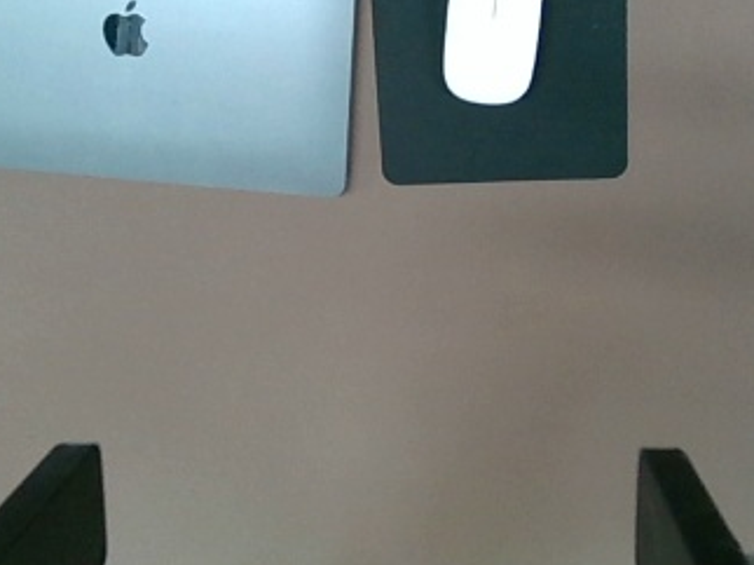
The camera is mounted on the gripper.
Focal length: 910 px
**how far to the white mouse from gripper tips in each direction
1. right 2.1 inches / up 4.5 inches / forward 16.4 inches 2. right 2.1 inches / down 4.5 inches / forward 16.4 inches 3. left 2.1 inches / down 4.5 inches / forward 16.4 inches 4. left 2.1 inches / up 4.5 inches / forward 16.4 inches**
1.

